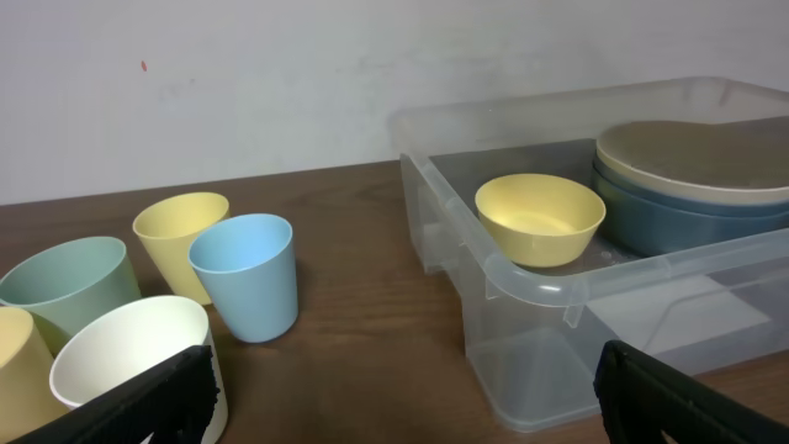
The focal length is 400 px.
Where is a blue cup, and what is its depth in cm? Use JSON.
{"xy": [247, 278], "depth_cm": 27.8}
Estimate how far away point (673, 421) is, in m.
0.064
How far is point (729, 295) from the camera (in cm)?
20.9
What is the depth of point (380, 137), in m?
0.600
